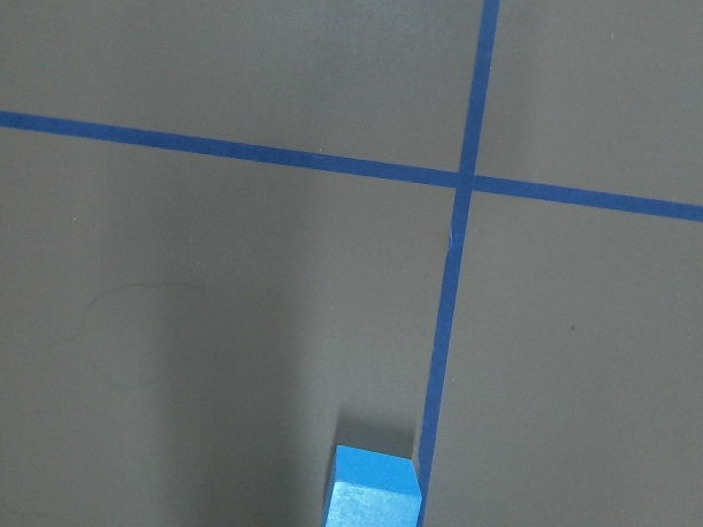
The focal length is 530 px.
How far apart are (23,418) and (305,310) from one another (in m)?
0.199

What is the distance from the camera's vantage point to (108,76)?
33.3 centimetres

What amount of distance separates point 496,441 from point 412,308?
0.104 m

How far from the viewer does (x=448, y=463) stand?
351 millimetres

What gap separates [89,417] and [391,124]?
0.898 feet

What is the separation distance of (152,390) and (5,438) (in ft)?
0.339

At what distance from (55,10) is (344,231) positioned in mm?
229

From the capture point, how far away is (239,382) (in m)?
0.347

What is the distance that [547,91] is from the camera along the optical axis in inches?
13.25

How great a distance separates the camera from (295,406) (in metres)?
0.348

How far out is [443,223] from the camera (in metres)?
0.341

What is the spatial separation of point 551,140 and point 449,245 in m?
0.093

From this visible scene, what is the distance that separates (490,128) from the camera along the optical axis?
1.107ft

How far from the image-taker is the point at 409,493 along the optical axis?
0.303 metres

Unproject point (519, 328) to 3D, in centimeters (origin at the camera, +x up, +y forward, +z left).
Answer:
(-4.2, 34.7, -10.9)

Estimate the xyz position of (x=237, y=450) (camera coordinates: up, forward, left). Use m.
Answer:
(-0.123, 0.350, 0.075)

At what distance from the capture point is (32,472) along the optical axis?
13.73 inches

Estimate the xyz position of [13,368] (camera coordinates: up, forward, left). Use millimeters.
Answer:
(-69, 345, 221)
